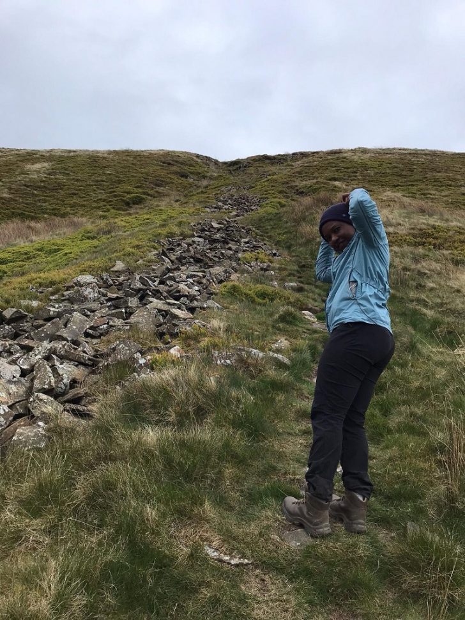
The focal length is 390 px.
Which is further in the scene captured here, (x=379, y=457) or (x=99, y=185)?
(x=99, y=185)

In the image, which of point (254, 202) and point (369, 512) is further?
point (254, 202)

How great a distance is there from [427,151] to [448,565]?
6930 centimetres

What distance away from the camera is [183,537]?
2.95 m

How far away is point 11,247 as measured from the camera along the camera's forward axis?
20.1 metres

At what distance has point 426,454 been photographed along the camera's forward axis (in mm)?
4121

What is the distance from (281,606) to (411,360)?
565cm

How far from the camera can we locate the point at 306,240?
59.2 feet

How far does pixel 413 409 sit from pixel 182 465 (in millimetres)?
3333

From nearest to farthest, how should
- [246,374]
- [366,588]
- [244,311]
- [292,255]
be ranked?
1. [366,588]
2. [246,374]
3. [244,311]
4. [292,255]

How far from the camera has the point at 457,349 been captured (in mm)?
7082

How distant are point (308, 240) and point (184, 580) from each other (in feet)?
54.5

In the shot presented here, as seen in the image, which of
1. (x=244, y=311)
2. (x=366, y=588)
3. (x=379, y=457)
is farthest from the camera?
(x=244, y=311)

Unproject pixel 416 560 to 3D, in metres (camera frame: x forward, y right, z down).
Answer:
(2.76, 1.31, 1.78)

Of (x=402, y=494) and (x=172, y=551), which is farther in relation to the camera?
(x=402, y=494)

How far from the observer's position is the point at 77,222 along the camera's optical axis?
91.9ft

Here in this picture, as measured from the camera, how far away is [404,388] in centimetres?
601

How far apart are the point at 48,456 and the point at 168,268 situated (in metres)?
9.35

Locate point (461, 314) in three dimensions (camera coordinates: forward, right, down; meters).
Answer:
(10.21, 6.03, 0.11)

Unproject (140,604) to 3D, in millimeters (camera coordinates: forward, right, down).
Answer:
(2443, -582, 1858)

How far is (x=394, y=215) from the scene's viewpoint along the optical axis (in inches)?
891

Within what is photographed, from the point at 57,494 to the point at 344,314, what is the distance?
2.80 m

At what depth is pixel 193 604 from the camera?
8.18 feet
